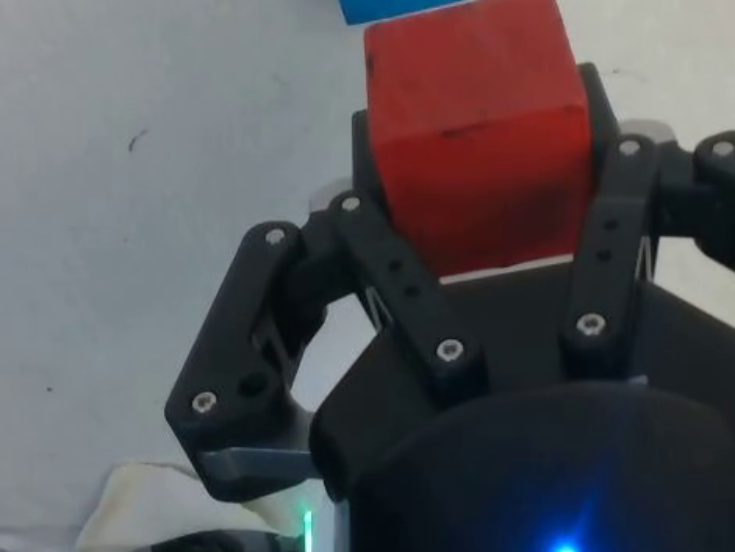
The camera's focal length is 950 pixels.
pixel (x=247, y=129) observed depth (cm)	45.1
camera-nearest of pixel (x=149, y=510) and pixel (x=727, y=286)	pixel (x=727, y=286)
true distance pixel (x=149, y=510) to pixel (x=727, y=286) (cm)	41.9
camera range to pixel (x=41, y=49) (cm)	41.7
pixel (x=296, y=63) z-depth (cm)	42.5
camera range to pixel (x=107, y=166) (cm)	46.5
